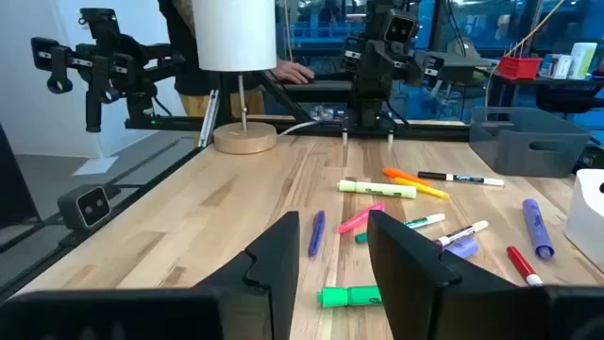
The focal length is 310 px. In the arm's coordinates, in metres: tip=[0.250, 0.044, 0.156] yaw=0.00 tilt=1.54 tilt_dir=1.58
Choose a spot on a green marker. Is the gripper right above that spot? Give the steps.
Green marker: pixel (336, 297)
Where the gripper would land: below the image
Error right in the image ≈ 0.012 m
Error up in the image ≈ 0.121 m
Image right, in the arm's axes = (cos(yaw), sin(yaw)) = (cos(0.00), sin(0.00)) = (1.000, 0.000)
Image up, in the arm's axes = (-sin(yaw), cos(yaw)) = (0.000, 1.000)
Move = error right × image right + error up × image up = 0.012 × (1.000, 0.000) + 0.121 × (0.000, 1.000) = (0.012, 0.121) m
Target = tip + move = (0.250, 0.044) + (0.012, 0.121) = (0.262, 0.165) m
Distance to move = √(0.012² + 0.121²) = 0.122 m
Lined up (within 0.02 m)? 0.122 ≥ 0.02, so no
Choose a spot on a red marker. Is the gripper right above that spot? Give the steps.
Red marker: pixel (525, 269)
Where the gripper would land: below the image
Error right in the image ≈ 0.213 m
Error up in the image ≈ 0.162 m
Image right, in the arm's axes = (cos(yaw), sin(yaw)) = (cos(0.00), sin(0.00)) = (1.000, 0.000)
Image up, in the arm's axes = (-sin(yaw), cos(yaw)) = (0.000, 1.000)
Move = error right × image right + error up × image up = 0.213 × (1.000, 0.000) + 0.162 × (0.000, 1.000) = (0.213, 0.162) m
Target = tip + move = (0.250, 0.044) + (0.213, 0.162) = (0.463, 0.206) m
Distance to move = √(0.213² + 0.162²) = 0.268 m
Lined up (within 0.02 m)? 0.268 ≥ 0.02, so no
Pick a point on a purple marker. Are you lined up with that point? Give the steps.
Purple marker: pixel (535, 225)
Where the gripper would land: below the image
Error right in the image ≈ 0.271 m
Error up in the image ≈ 0.234 m
Image right, in the arm's axes = (cos(yaw), sin(yaw)) = (cos(0.00), sin(0.00)) = (1.000, 0.000)
Image up, in the arm's axes = (-sin(yaw), cos(yaw)) = (0.000, 1.000)
Move = error right × image right + error up × image up = 0.271 × (1.000, 0.000) + 0.234 × (0.000, 1.000) = (0.271, 0.234) m
Target = tip + move = (0.250, 0.044) + (0.271, 0.234) = (0.521, 0.278) m
Distance to move = √(0.271² + 0.234²) = 0.358 m
Lined up (within 0.02 m)? 0.358 ≥ 0.02, so no
